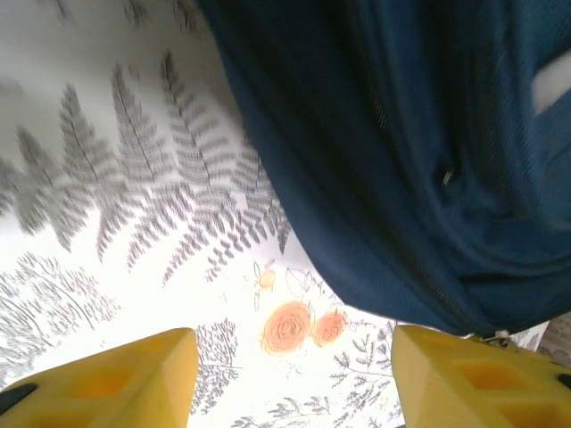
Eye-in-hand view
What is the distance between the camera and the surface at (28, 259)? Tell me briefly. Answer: 12.7 cm or so.
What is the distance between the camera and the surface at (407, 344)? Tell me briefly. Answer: 8.3 cm or so.
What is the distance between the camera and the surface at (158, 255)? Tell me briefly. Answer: 15.6 cm or so.
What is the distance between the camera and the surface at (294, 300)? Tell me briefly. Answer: 21.6 cm or so.
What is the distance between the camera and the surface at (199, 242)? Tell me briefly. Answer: 16.6 cm or so.
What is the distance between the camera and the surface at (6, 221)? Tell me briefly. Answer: 12.1 cm or so.
